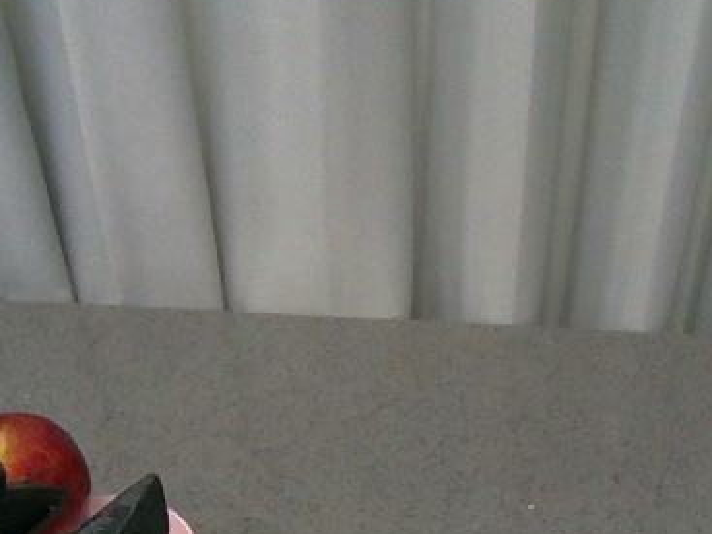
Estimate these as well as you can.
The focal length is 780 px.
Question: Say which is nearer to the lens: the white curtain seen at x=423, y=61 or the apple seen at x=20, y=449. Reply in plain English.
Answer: Looking at the white curtain seen at x=423, y=61 and the apple seen at x=20, y=449, what sits nearer the lens is the apple.

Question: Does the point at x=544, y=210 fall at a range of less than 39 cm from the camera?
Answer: no

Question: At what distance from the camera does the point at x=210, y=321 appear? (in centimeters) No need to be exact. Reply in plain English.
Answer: The distance between the lens and the point at x=210, y=321 is 71 cm.

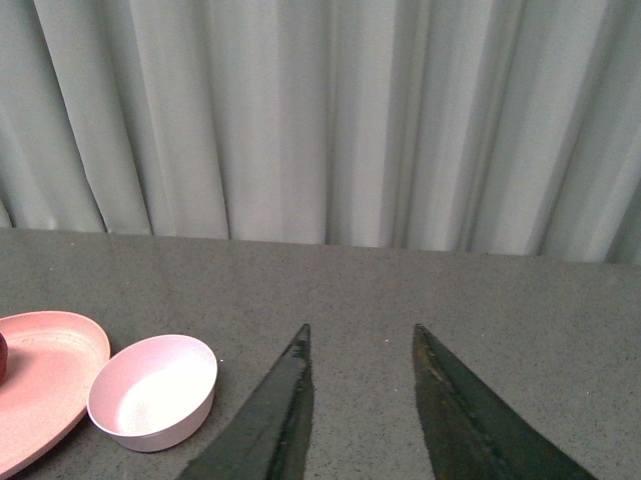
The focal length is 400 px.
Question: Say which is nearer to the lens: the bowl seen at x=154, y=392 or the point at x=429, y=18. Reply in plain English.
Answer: Looking at the bowl seen at x=154, y=392 and the point at x=429, y=18, what sits nearer the lens is the bowl seen at x=154, y=392.

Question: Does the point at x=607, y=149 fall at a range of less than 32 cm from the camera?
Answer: no

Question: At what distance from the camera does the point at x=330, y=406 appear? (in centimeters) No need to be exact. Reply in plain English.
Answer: The distance between the lens and the point at x=330, y=406 is 42 cm.

